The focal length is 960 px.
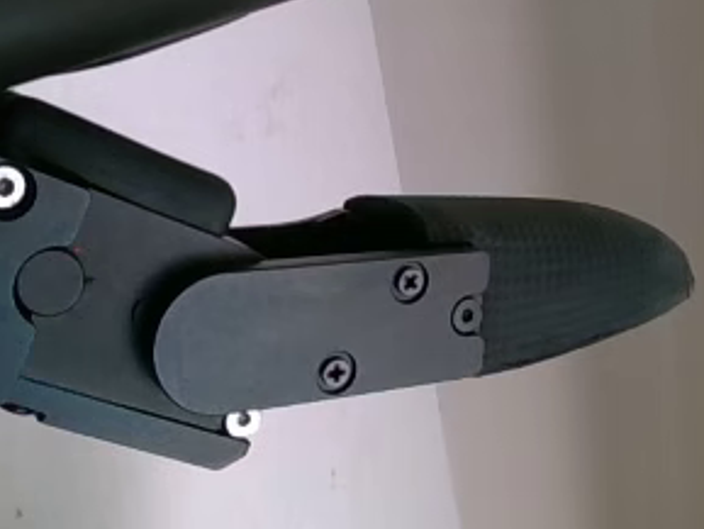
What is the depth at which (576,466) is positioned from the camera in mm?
609

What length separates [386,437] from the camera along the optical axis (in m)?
0.49

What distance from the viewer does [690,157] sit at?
0.49m

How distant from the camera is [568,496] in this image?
2.037 feet

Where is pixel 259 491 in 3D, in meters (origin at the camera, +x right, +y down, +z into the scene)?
(-0.035, 0.082, 0.357)

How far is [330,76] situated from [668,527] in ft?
1.21

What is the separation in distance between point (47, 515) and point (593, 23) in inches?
13.80

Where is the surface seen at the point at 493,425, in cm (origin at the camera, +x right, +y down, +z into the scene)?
(8.5, 9.7, 60.4)

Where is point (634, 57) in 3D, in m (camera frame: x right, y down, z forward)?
(0.138, -0.102, 0.476)

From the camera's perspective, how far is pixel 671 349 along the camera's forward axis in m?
0.56

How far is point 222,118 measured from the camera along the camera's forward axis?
0.34 meters

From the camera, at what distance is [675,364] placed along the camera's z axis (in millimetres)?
559

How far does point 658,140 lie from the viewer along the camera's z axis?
494mm

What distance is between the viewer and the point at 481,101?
50.0 centimetres
